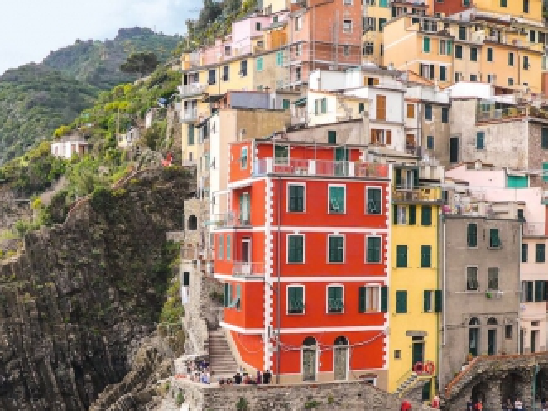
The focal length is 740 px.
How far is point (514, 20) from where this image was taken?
3181 inches

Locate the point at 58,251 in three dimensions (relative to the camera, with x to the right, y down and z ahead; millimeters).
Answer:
(-18513, 3947, 63362)

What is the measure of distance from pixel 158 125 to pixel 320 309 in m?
45.7

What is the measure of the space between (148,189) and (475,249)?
3289 cm

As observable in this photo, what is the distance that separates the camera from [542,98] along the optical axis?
65389mm

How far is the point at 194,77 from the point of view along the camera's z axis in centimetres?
7741

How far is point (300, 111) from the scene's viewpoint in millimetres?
58861

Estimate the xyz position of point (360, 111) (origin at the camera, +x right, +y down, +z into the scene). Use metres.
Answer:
(6.08, -6.54, 53.32)

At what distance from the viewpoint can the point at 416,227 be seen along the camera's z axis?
140ft

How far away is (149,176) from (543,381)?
38.5 metres

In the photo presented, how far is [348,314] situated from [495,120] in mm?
22594

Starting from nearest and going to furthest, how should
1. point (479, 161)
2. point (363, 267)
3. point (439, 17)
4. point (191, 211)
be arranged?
1. point (363, 267)
2. point (479, 161)
3. point (191, 211)
4. point (439, 17)

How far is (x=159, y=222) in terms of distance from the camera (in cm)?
6648

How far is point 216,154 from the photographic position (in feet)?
175

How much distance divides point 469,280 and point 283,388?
13.9 meters

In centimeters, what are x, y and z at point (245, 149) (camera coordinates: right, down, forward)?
(-161, -309, 4249)

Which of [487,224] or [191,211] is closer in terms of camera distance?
[487,224]

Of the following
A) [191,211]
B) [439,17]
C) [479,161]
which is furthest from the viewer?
[439,17]

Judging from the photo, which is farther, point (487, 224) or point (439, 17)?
point (439, 17)

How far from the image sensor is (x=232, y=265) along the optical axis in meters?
41.7

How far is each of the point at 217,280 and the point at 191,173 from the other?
2291 centimetres

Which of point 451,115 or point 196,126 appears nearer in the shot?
point 451,115

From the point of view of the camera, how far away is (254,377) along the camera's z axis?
127 feet
